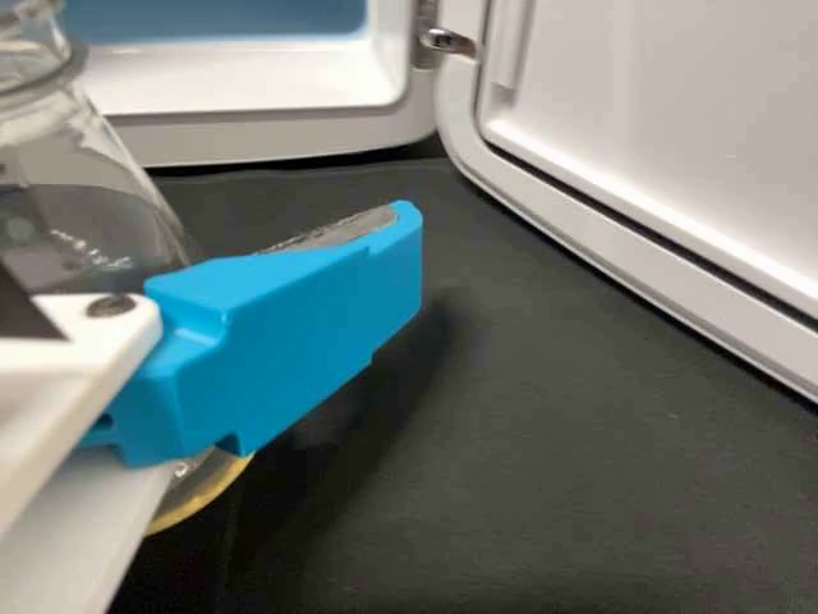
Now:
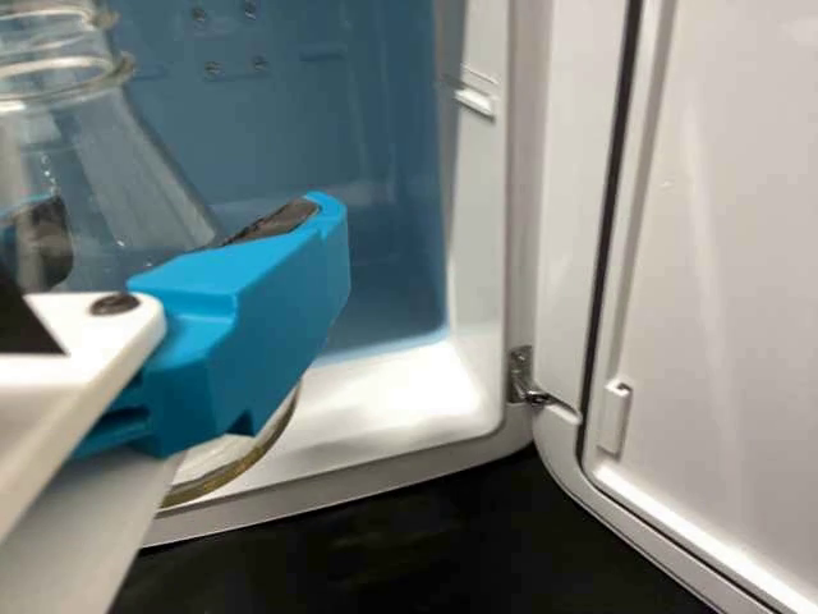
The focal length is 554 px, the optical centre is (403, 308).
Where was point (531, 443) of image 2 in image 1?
[436, 137]
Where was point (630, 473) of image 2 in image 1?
[523, 118]
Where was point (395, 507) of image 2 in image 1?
[282, 178]
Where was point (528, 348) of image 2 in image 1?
out of view
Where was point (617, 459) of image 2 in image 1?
[513, 105]
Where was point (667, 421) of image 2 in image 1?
[566, 25]
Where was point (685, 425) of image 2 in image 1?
[582, 22]
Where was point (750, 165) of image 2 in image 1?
out of view
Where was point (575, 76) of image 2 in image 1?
out of view
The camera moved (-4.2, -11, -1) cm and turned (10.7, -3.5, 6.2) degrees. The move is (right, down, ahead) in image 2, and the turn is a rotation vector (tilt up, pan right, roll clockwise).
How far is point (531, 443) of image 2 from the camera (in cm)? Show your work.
Match in image 1: (436, 137)
Lens distortion: small
With the camera's turn undone = (436, 137) rotated by (-10.7, 3.5, -6.2) degrees = (456, 240)
Shift in y = 240 - 443 = -203 px
Pixels from centre = 240 - 308 = -68 px
Depth = (focal length * move down - pixels from centre * move ahead) / shift = (554 * (-11) - (-68) * (-1)) / (-203) = (-6094 - 68) / (-203) = -6162 / (-203) = 30.4 cm
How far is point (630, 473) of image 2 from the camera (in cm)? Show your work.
Match in image 1: (523, 118)
Lens distortion: small
With the camera's turn undone = (523, 118) rotated by (-10.7, 3.5, -6.2) degrees = (537, 213)
Shift in y = 213 - 473 = -260 px
Pixels from centre = 213 - 308 = -95 px
Depth = (focal length * move down - pixels from centre * move ahead) / shift = (554 * (-11) - (-95) * (-1)) / (-260) = (-6094 - 95) / (-260) = -6189 / (-260) = 23.8 cm
